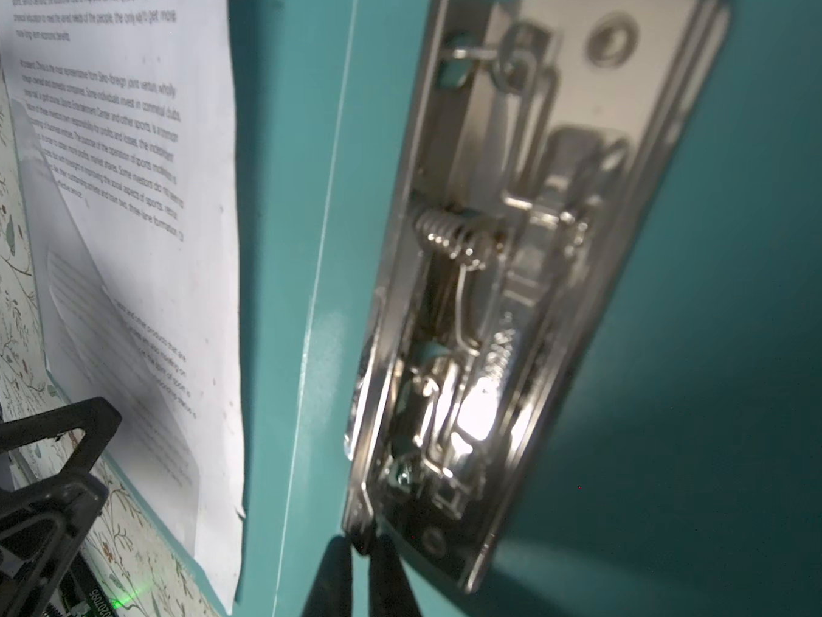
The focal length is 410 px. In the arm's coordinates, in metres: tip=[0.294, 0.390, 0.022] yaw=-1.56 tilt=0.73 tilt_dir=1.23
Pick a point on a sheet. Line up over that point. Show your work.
Sheet: pixel (112, 39)
Going straight down, the gripper lands at: (379, 536)
Offset right in the image ≈ -0.103 m
Offset up in the image ≈ 0.123 m
Image right, in the arm's axes = (cos(yaw), sin(yaw)) = (cos(-1.56), sin(-1.56)) = (0.011, -1.000)
Image up, in the arm's axes = (-sin(yaw), cos(yaw)) = (1.000, 0.011)
Move = offset right × image right + offset up × image up = -0.103 × (0.011, -1.000) + 0.123 × (1.000, 0.011) = (0.122, 0.104) m
New position = tip + move = (0.294, 0.390) + (0.122, 0.104) = (0.416, 0.494) m
Length of the move = √(0.122² + 0.104²) = 0.160 m
Lined up already (within 0.02 m)? 0.160 ≥ 0.02, so no
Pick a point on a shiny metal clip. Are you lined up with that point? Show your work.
Shiny metal clip: pixel (559, 83)
Going straight down, the gripper lands at: (379, 536)
Offset right in the image ≈ 0.034 m
Offset up in the image ≈ 0.088 m
Image right, in the arm's axes = (cos(yaw), sin(yaw)) = (cos(-1.56), sin(-1.56)) = (0.011, -1.000)
Image up, in the arm's axes = (-sin(yaw), cos(yaw)) = (1.000, 0.011)
Move = offset right × image right + offset up × image up = 0.034 × (0.011, -1.000) + 0.088 × (1.000, 0.011) = (0.088, -0.033) m
New position = tip + move = (0.294, 0.390) + (0.088, -0.033) = (0.382, 0.357) m
Length of the move = √(0.088² + (-0.033)²) = 0.094 m
Lined up (within 0.02 m)? 0.094 ≥ 0.02, so no
